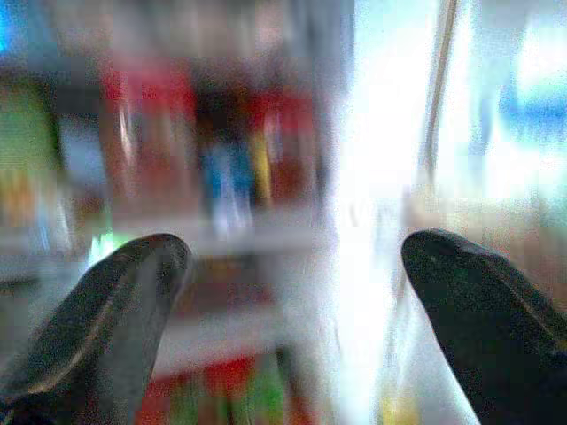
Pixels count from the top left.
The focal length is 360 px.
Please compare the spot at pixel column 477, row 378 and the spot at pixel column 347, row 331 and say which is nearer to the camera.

The spot at pixel column 477, row 378.

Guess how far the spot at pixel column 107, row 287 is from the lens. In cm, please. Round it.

Approx. 7 cm.

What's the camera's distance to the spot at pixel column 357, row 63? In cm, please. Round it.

Approx. 44 cm.

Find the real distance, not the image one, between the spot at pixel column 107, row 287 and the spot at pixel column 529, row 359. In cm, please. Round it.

Approx. 8 cm.

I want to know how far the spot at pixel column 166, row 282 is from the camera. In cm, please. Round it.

Approx. 9 cm.

